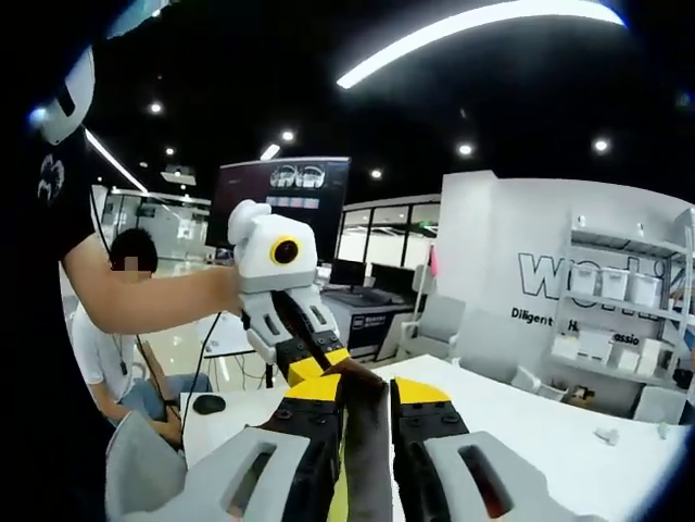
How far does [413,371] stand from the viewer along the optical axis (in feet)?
3.21

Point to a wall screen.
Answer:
(285, 190)

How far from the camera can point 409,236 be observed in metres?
4.09

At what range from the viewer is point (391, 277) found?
4.06m

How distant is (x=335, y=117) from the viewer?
247.3cm

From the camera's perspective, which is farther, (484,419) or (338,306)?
(338,306)

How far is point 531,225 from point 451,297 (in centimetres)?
133.5

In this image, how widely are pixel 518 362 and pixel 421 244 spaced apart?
9.350ft

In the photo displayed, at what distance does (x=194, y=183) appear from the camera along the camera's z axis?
4279 millimetres

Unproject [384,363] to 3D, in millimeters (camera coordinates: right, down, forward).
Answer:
(300, 1135, 2674)

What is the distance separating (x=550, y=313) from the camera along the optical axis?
1.84 m

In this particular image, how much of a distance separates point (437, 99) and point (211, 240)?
2.45m

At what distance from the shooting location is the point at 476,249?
244.2 centimetres

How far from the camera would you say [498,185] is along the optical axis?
2406 mm

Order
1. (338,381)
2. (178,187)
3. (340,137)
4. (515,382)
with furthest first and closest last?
1. (178,187)
2. (340,137)
3. (515,382)
4. (338,381)

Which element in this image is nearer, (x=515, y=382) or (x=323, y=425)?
(x=323, y=425)

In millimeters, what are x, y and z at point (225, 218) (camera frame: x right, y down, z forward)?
(-537, -214, 780)

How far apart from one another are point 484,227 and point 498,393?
6.874ft
